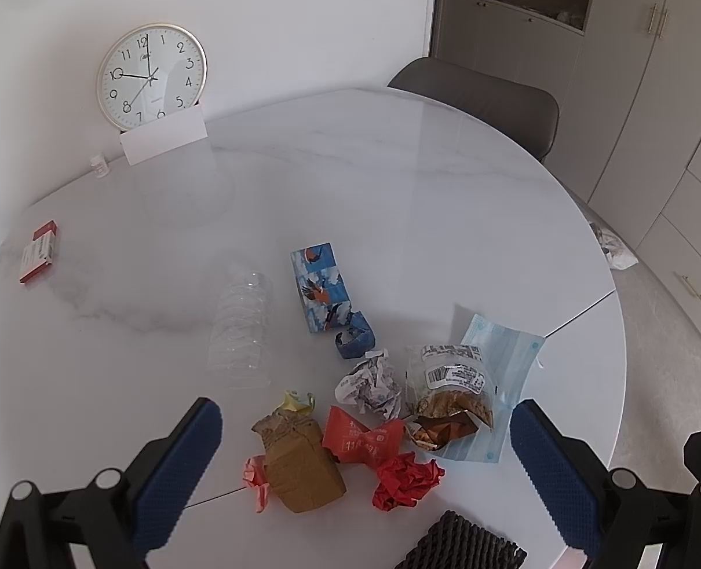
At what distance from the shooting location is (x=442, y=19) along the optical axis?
210.5 centimetres

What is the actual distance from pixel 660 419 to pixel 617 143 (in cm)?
135.0

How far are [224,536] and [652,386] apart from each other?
1607 mm

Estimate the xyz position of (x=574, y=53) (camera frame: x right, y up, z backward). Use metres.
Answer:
(1.164, 1.271, -1.343)

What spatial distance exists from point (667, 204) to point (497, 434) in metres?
1.770

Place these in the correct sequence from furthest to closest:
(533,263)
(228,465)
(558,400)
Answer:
(533,263)
(558,400)
(228,465)

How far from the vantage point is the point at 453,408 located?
0.299m

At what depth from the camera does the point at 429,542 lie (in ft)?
0.806

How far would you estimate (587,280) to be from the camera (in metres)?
0.446

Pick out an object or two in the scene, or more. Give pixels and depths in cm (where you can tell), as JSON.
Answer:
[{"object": "round white marble table", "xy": [372, 193], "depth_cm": 55.5}, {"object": "clock", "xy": [152, 74], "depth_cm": 57.8}, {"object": "blue face mask", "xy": [500, 349], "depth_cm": 35.9}, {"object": "brown paper bag", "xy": [303, 470], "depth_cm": 26.3}, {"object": "red wrapper", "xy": [364, 439], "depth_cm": 28.7}, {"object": "clear plastic bottle", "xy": [242, 331]}]

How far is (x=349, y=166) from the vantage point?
23.80 inches

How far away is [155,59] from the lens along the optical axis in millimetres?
562

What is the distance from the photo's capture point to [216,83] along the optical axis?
2.269 ft

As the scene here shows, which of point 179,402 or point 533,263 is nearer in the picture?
point 179,402

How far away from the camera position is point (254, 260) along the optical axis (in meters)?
0.467

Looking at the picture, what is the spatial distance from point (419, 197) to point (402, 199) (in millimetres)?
27

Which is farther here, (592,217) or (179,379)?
(592,217)

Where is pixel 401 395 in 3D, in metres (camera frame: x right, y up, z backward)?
(0.051, -0.112, -0.350)
